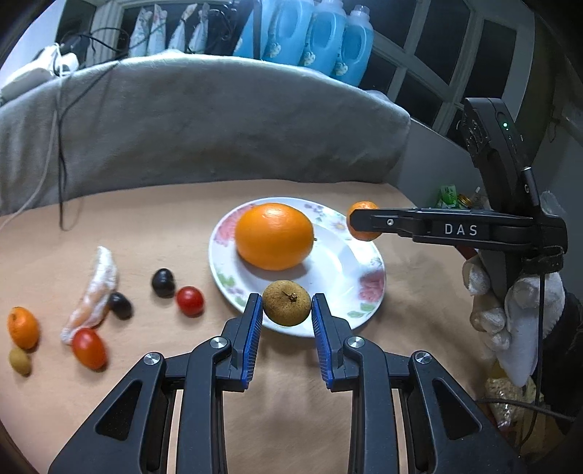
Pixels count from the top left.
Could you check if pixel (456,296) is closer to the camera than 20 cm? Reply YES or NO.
NO.

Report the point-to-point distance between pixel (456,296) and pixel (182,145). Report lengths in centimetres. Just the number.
44.8

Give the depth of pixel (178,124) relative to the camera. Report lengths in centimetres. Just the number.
23.8

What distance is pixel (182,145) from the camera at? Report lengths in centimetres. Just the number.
26.2

